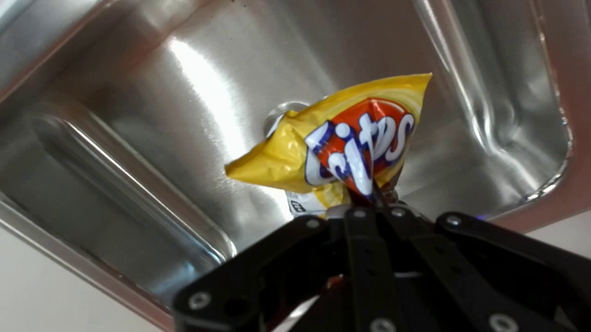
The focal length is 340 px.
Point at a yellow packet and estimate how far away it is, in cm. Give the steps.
Pixel: (339, 141)
Edges: (319, 101), (355, 190)
Apparent span = sqrt((355 - 319)^2 + (190 - 101)^2) = 96 px
Physical span ≈ 4.6 cm
Distance = focal length * physical span / apparent span = 340 * 4.6 / 96 = 16.3 cm
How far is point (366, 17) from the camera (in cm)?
29.9
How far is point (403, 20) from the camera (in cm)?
29.8
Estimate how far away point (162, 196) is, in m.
0.393
